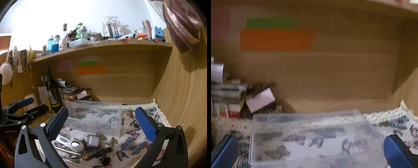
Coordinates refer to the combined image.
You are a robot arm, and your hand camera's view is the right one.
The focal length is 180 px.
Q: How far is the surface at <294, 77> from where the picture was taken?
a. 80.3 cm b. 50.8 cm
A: b.
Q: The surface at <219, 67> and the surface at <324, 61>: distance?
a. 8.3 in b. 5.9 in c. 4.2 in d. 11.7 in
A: d.
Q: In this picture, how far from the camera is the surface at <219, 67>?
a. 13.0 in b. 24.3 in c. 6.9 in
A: a.
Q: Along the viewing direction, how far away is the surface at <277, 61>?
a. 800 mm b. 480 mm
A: b.
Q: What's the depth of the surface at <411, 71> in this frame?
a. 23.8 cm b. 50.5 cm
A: b.
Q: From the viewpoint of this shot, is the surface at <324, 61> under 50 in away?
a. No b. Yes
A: b.
